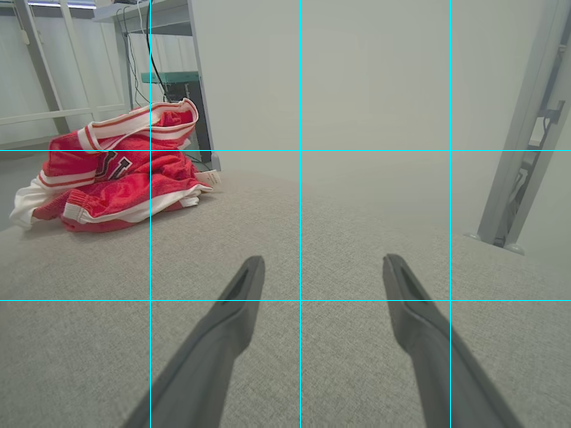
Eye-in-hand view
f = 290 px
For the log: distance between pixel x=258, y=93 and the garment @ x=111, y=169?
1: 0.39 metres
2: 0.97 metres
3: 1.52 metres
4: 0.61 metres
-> 4
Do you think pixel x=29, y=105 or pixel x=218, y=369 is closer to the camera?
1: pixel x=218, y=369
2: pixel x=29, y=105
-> 1
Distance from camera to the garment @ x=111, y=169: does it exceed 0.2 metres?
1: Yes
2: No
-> 1
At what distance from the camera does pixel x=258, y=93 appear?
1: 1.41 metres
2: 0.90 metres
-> 2
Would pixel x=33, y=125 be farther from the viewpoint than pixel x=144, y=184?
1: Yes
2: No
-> 1
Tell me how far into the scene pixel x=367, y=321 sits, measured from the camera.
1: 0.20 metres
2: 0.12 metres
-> 1
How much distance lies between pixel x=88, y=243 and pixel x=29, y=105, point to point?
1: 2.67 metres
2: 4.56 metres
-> 1
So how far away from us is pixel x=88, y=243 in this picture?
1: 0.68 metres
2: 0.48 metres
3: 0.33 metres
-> 3
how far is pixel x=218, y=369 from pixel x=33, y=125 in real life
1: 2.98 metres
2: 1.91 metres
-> 1
